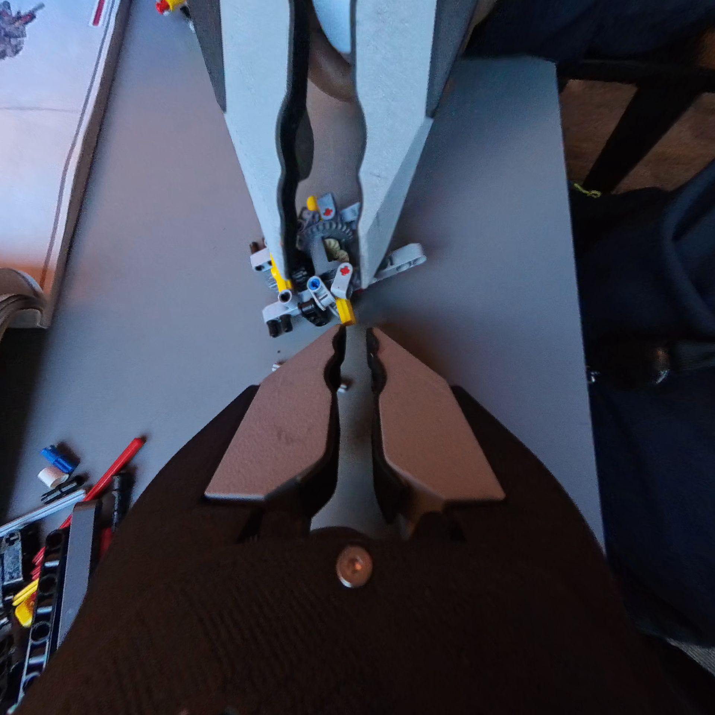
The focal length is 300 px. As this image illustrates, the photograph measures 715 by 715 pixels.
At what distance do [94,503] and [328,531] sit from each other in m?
0.103

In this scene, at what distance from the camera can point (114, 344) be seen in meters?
0.158

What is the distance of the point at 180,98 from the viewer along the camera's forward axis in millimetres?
197

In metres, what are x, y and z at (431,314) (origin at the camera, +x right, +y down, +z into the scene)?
(0.041, -0.024, 0.164)

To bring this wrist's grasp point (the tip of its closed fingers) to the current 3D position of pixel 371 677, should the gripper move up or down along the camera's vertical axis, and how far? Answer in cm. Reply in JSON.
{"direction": "down", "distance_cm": 5.7}

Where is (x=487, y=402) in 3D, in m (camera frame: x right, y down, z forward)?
(0.067, 0.023, 0.153)

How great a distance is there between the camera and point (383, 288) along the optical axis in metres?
0.168

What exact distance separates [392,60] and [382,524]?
17.9cm

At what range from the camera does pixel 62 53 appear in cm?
19.8

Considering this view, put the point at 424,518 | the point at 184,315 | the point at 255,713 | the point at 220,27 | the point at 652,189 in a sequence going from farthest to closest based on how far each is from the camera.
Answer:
the point at 652,189 > the point at 184,315 > the point at 220,27 > the point at 424,518 > the point at 255,713

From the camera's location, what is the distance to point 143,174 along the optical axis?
183 mm

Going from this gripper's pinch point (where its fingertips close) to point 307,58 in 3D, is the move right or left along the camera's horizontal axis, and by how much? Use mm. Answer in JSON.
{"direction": "left", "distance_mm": 18}

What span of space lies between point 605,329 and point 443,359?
119mm

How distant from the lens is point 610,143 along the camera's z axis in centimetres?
35.1

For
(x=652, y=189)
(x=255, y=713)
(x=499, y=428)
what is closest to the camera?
(x=255, y=713)

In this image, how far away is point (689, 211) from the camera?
16.6 cm

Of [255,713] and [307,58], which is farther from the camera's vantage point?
[307,58]

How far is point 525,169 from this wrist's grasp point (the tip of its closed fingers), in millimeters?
149

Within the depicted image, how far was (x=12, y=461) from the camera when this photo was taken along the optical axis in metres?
0.144

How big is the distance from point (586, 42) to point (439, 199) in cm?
16.2

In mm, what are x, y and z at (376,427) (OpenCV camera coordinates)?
(5, 19, 82)

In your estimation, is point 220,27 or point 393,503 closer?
point 393,503

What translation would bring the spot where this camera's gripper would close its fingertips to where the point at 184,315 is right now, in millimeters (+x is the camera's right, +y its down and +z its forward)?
(-93, -8, 10)

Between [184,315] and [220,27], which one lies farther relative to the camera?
[184,315]

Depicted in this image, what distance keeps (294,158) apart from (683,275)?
0.673ft

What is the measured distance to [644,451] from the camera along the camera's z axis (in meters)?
0.171

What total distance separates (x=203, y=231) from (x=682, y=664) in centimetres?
50.7
